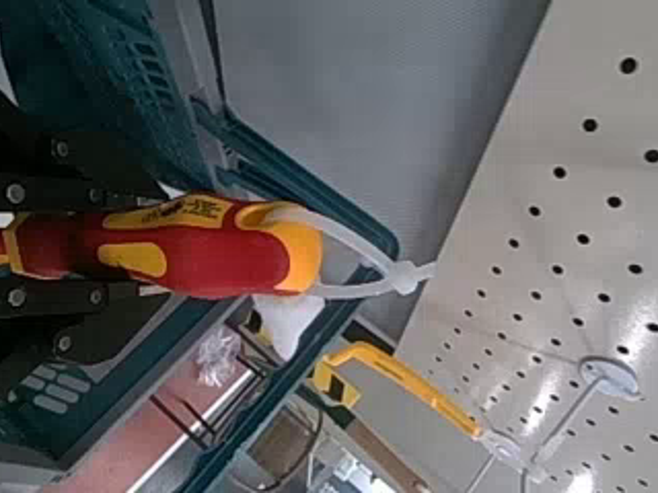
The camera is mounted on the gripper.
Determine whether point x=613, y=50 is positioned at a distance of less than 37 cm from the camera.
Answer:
Yes.
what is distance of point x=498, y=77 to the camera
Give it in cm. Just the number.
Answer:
24.0
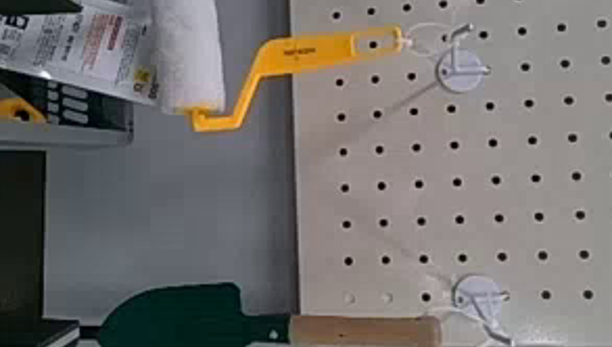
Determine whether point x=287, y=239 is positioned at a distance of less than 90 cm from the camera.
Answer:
Yes.
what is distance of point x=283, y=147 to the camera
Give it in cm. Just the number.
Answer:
40.4
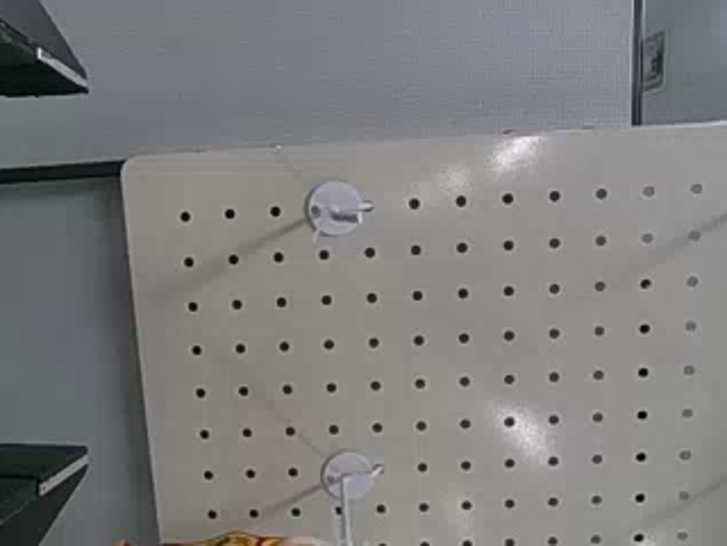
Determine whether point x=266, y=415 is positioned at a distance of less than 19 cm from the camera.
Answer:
No.
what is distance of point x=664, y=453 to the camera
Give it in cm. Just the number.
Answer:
33.9
